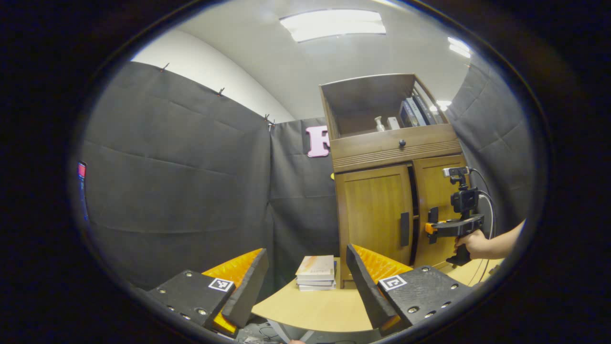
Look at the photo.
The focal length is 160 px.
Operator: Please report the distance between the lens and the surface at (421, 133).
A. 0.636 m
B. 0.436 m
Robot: B
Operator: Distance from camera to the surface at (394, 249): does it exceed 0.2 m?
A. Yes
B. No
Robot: A
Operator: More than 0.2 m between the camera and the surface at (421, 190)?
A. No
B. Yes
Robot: B
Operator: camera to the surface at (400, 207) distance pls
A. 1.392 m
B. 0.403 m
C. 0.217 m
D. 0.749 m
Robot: B
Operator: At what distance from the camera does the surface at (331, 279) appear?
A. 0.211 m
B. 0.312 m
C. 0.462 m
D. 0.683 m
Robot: C
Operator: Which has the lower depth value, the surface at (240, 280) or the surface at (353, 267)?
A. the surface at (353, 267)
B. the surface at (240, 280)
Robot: B
